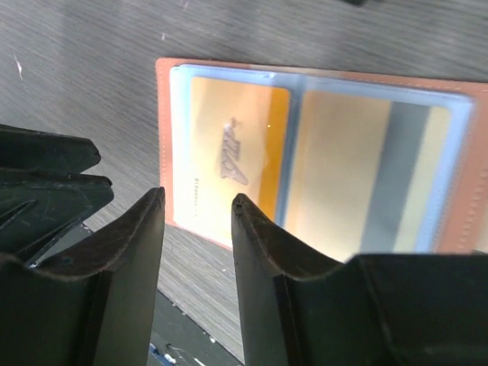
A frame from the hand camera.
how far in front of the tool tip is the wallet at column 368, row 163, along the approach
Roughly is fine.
9 mm
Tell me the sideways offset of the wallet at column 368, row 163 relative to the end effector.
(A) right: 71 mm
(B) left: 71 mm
(A) right: 71 mm
